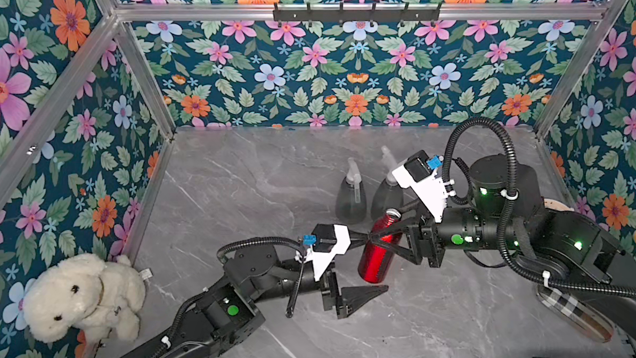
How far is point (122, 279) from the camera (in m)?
0.845
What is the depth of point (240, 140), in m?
1.213
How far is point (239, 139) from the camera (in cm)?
121.1
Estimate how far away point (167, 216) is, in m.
1.039
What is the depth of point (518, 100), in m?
1.189
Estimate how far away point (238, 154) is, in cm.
117.2
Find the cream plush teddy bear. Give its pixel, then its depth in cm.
(80, 292), 73.5 cm
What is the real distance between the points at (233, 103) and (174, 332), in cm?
79.7
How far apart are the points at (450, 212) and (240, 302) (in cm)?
32.9
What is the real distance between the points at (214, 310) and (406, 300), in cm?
48.9
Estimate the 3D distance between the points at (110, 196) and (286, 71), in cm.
56.4
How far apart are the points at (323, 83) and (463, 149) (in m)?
0.466
